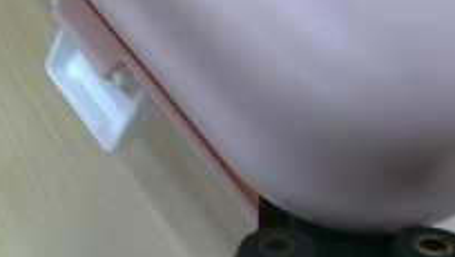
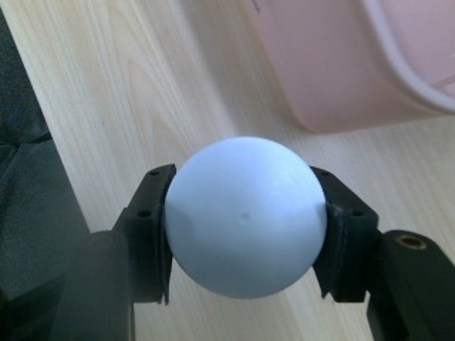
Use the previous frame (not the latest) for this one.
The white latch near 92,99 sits 17.7 centimetres from the camera.
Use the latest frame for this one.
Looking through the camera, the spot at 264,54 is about 20.4 centimetres away.
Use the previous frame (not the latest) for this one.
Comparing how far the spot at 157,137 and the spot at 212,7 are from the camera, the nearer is the spot at 212,7.
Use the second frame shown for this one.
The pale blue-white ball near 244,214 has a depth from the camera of 7.8 centimetres.
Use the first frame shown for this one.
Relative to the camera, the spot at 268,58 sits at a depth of 8.1 centimetres.
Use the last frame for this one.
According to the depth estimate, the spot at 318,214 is 8.3 centimetres from the camera.
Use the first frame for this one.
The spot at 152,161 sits 28.1 centimetres from the camera.
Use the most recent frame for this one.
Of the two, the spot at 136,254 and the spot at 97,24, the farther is the spot at 97,24.
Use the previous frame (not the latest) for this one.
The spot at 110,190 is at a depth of 28.5 centimetres.
